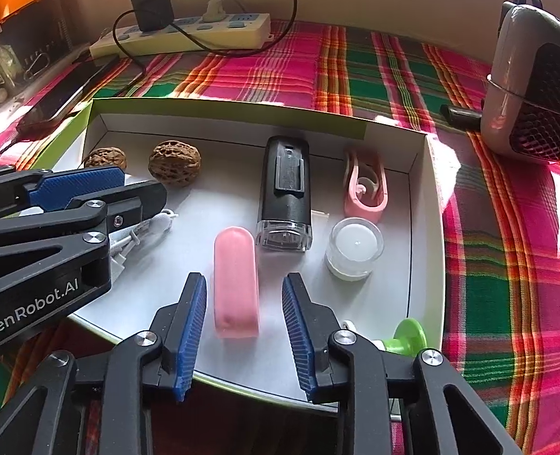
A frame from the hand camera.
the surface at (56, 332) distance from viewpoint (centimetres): 12.0
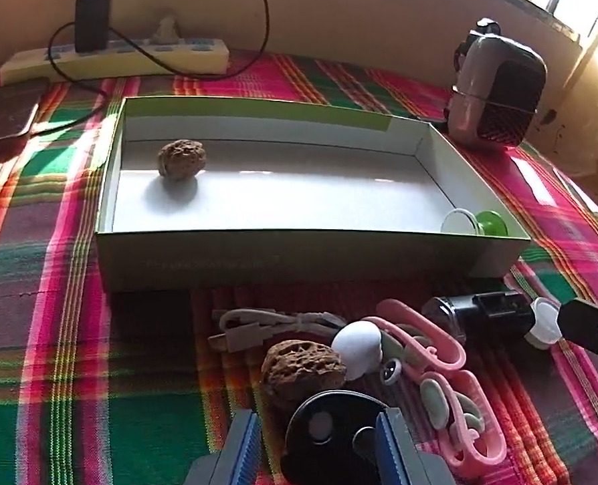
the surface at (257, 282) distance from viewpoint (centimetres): 19.6
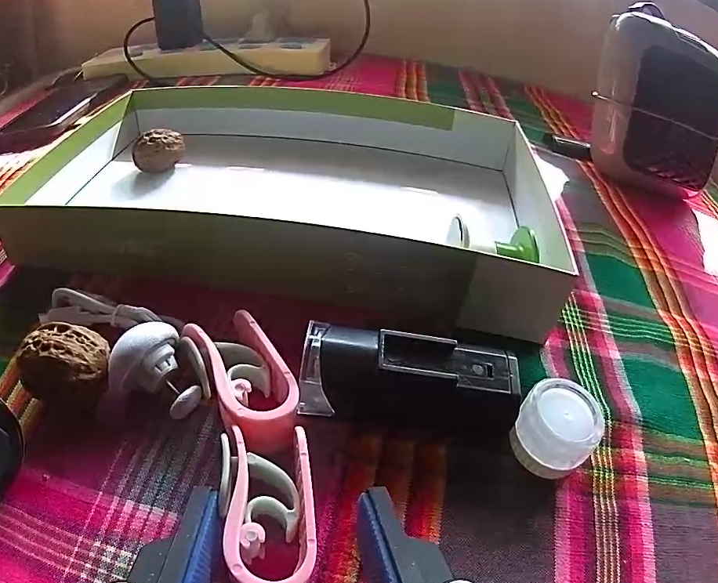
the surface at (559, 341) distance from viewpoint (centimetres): 18.1
